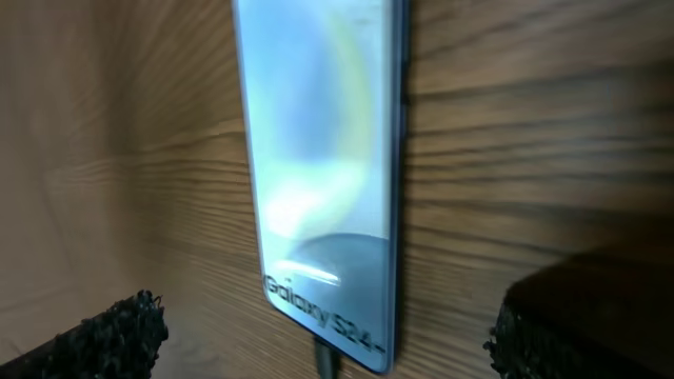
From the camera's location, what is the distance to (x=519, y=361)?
3.35 inches

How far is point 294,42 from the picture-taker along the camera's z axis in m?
0.116

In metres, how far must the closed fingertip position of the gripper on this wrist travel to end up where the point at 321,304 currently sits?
0.047

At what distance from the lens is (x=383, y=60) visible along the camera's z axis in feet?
0.312

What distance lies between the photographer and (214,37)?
16.2cm

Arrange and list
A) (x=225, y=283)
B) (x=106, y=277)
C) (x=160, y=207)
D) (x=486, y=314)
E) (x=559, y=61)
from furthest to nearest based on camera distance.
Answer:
(x=106, y=277)
(x=160, y=207)
(x=225, y=283)
(x=486, y=314)
(x=559, y=61)

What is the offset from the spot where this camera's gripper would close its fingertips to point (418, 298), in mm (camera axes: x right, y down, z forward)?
(29, 3, 23)

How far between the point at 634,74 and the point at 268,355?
0.205 metres

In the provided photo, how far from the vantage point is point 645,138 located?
7.0cm

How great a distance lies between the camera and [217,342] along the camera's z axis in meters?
0.247

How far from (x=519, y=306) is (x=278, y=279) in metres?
0.102

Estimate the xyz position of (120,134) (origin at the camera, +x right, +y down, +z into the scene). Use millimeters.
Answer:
(-176, -44, 279)

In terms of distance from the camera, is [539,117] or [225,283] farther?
[225,283]

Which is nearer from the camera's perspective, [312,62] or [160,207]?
[312,62]

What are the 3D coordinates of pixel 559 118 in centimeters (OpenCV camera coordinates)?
(5.3, -1.6, 7.9)

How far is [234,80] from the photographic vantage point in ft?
0.521

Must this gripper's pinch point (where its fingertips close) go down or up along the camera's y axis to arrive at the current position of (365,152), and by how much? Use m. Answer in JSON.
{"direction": "up", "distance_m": 0.046}

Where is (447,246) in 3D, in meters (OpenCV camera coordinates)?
(0.035, 0.018, 0.106)

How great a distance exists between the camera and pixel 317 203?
128 millimetres

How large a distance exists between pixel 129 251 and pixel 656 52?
1.320ft

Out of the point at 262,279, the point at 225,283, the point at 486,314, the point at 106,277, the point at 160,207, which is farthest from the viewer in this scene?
the point at 106,277

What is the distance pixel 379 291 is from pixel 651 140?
8.1 cm

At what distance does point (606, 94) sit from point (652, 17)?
0.015 meters

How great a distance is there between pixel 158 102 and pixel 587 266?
233mm

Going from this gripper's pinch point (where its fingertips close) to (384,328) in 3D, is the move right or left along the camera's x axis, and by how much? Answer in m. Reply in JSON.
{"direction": "right", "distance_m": 0.018}

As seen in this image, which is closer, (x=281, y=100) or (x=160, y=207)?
(x=281, y=100)

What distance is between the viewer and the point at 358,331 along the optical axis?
0.419 feet
